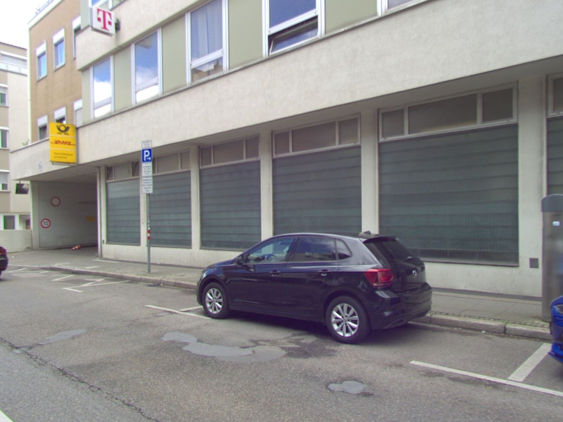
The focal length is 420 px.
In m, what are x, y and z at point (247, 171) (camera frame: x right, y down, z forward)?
(-1.02, -1.16, 12.83)

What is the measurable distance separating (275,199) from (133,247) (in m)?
7.96

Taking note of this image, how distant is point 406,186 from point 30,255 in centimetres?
2189

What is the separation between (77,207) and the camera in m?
26.9

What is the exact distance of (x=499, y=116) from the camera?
27.0ft

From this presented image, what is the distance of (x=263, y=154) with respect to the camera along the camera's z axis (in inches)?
486

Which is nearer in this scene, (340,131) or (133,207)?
(340,131)

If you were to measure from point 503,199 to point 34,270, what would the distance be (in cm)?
1668

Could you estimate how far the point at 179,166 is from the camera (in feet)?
49.5

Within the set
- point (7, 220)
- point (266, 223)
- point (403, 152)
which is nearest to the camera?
point (403, 152)

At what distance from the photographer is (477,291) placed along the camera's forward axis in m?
8.35

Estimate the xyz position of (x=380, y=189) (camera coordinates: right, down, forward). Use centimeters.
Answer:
(231, -47, 987)

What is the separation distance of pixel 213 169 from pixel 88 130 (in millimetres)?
7351

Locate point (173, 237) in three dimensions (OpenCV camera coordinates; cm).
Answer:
(-398, 96, 1555)

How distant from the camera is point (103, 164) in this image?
59.8 feet

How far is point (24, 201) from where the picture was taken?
28.9m

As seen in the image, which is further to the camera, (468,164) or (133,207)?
(133,207)

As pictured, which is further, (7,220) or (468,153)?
(7,220)

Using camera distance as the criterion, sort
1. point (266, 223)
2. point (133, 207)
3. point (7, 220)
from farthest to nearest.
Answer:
point (7, 220) > point (133, 207) > point (266, 223)

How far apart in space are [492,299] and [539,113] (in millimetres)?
3361

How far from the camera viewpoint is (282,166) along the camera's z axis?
39.5ft

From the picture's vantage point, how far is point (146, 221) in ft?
54.3

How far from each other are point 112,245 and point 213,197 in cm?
712
